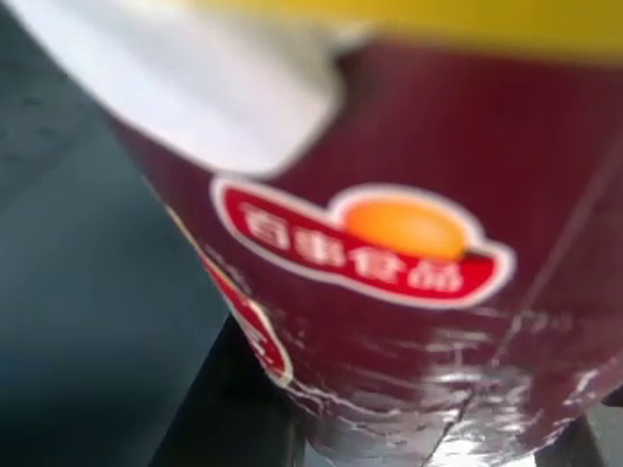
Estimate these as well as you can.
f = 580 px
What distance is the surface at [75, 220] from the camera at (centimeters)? Approximately 31.7 centimeters.
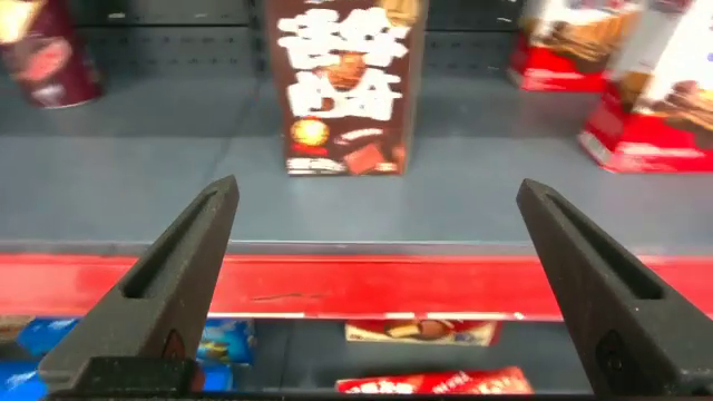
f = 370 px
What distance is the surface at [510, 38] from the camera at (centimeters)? Approximately 37.5 centimeters.
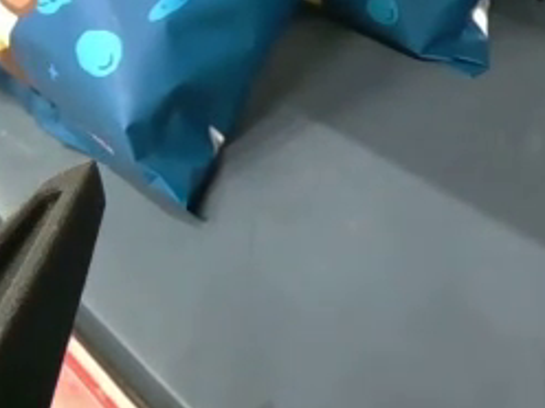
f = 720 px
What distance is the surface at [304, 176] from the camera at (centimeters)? Approximately 27.5 centimeters.
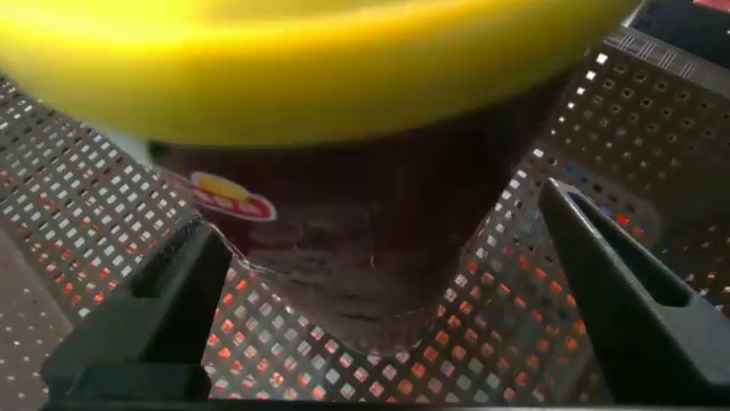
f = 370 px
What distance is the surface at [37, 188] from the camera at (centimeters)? Approximately 25.8 centimeters.
